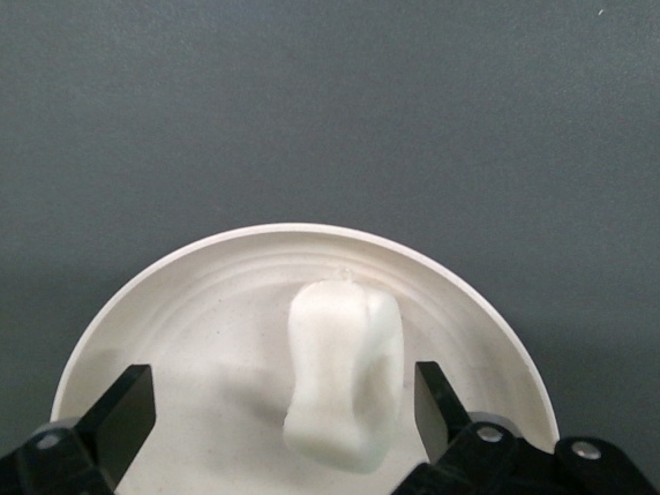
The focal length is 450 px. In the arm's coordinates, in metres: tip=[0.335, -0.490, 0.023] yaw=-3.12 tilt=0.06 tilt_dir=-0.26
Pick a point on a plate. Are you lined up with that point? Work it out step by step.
Plate: at (172, 287)
Where the gripper would land: (288, 383)
Error right in the picture: about -0.046 m
Error up in the picture: about 0.036 m
Picture right, in the arm's axes = (cos(yaw), sin(yaw)) = (cos(-3.12), sin(-3.12)) = (-1.000, -0.022)
Picture up, in the arm's axes = (-sin(yaw), cos(yaw)) = (0.022, -1.000)
Move = error right * picture right + error up * picture up = -0.046 * (-1.000, -0.022) + 0.036 * (0.022, -1.000) = (0.047, -0.035) m
New position = tip + move = (0.335, -0.490) + (0.047, -0.035) = (0.382, -0.525) m
Distance to move = sqrt(0.047^2 + (-0.035)^2) = 0.059 m
Lined up (within 0.02 m)? 0.059 >= 0.02, so no
